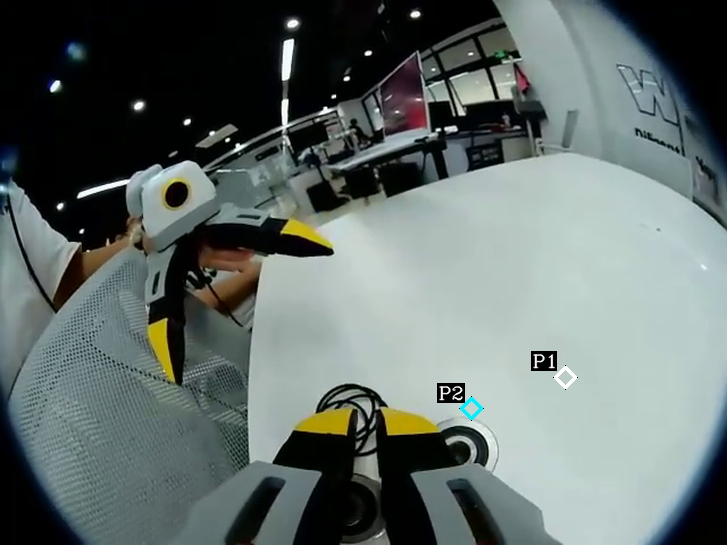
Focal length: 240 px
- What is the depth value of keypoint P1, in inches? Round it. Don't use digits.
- four inches
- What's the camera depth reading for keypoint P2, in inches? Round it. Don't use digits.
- five inches
